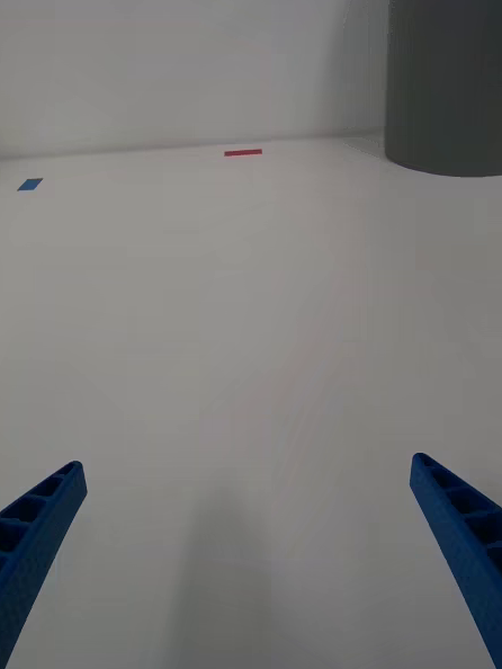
- If you measured straight from pixel (124, 269) to pixel (196, 591) with a ruler, what would you get? Round it. Tell me briefly.
- The distance is about 25 cm.
- If you measured straight from pixel (61, 39) to pixel (74, 19) with a ruler, what would you get? Round it. Tell me briefly.
- The distance is about 3 cm.
- If you measured straight from pixel (248, 134) to pixel (212, 402) with a ruler, what would you get? Round it. Tell me briefly.
- The distance is about 47 cm.
- Depth estimate for pixel (74, 19), please. Round it. Tell me briefly.
- 51 cm, roughly.
- How do pixel (124, 269) and pixel (212, 402) compare, which is closer to the camera? Tell me briefly.
- Pixel (212, 402) is closer to the camera.
- Depth ordering question: pixel (196, 591) in front of pixel (366, 376) relative to the camera?
- yes
- What's the depth to pixel (61, 39)? Round it. Tell me briefly.
- I'd estimate 52 cm.
- Looking at this photo, what's the depth of pixel (248, 134)? Round it. Tell me briefly.
- Roughly 59 cm.
